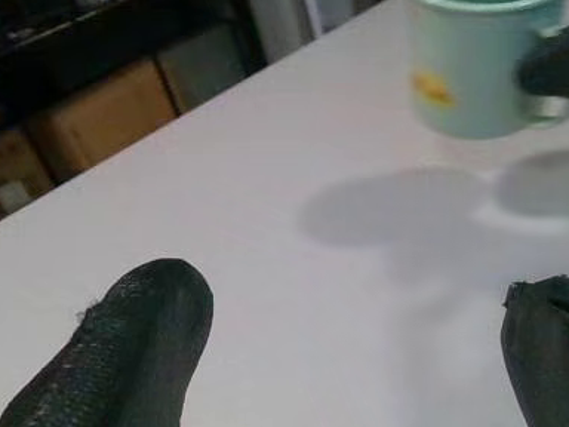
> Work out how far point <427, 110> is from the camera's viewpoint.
About 34.1 centimetres from the camera.
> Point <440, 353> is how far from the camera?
About 27.6 centimetres.
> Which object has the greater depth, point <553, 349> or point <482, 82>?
Point <482, 82>.
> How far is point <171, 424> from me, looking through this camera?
Somewhere near 8.4 centimetres.
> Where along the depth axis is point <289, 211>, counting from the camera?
42.1 centimetres or so.
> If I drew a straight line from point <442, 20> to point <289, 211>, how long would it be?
Somewhere around 17.2 centimetres.
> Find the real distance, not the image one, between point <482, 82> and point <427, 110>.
Just about 4.2 centimetres.
